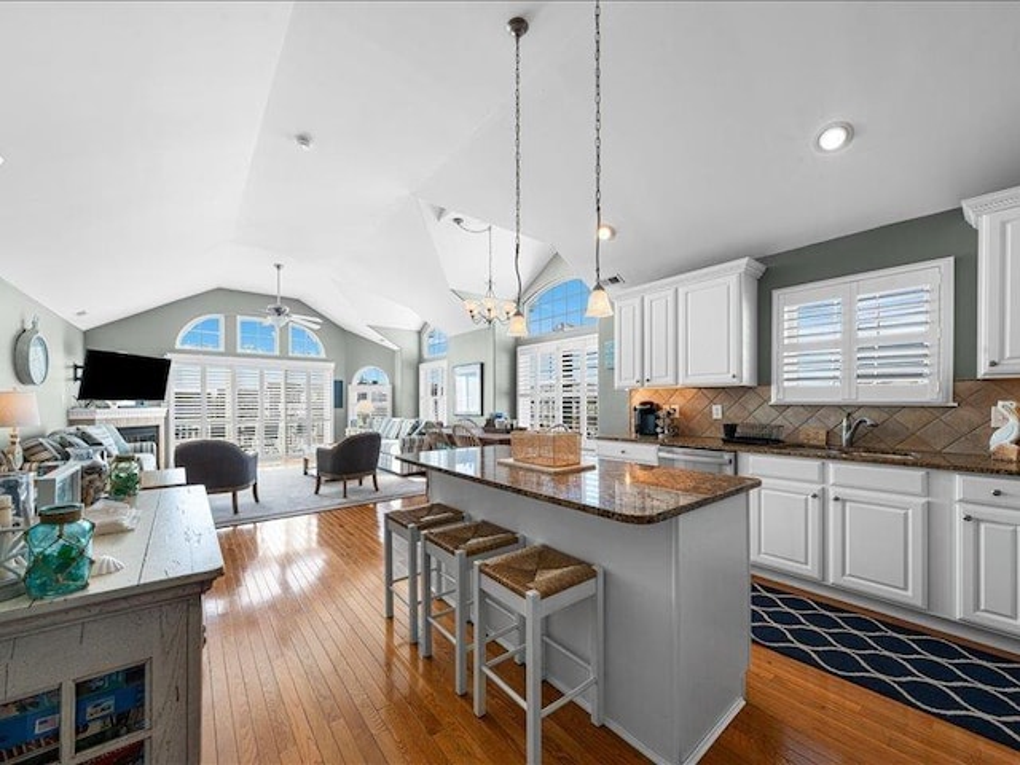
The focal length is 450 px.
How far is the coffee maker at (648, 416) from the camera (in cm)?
433.2
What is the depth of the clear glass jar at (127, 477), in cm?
206.1
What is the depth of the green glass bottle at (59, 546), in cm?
108.6
